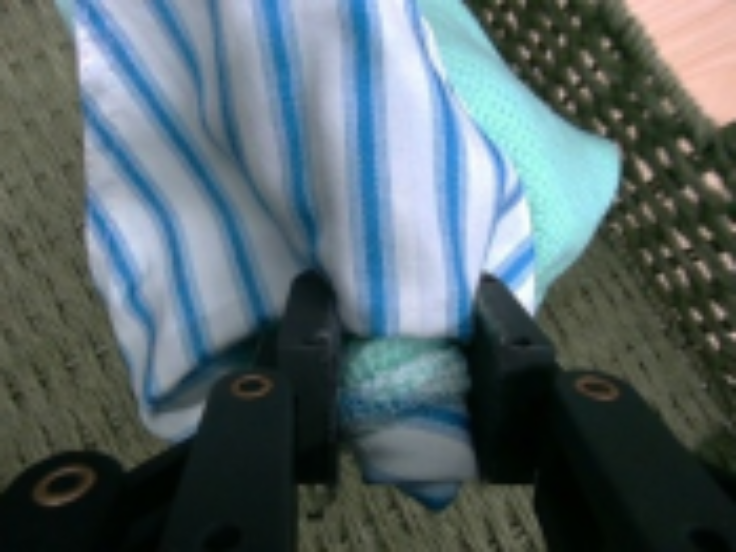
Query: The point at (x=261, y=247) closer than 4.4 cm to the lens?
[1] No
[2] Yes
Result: 1
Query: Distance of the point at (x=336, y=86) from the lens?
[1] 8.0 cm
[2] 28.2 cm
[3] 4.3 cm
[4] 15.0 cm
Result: 1
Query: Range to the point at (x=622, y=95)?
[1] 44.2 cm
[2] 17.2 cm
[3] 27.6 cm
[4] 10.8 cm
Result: 2
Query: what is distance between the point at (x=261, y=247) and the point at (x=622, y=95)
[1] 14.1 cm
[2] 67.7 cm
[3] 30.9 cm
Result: 1
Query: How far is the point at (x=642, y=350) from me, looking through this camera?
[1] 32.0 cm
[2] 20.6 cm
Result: 2
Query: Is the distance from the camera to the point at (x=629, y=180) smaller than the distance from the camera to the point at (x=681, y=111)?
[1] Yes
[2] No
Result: 2
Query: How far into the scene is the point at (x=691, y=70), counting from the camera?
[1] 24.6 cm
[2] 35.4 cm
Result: 1
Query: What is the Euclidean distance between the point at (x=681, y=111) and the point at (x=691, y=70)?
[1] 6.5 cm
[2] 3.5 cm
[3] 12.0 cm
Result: 3
